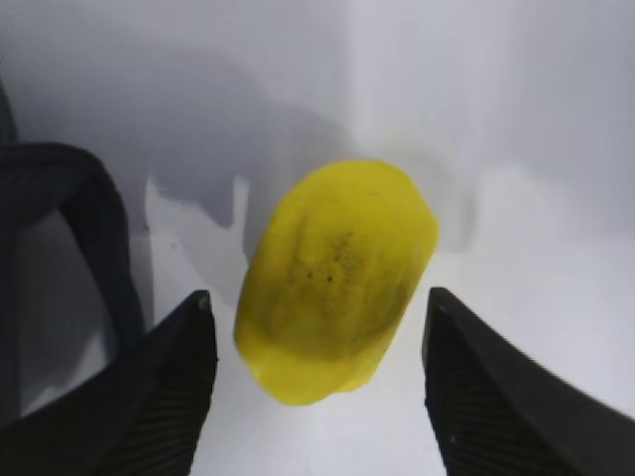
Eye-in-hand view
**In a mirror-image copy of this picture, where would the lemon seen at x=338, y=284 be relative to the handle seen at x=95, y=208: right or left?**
Left

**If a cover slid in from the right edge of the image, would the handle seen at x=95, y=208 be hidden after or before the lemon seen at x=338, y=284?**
After

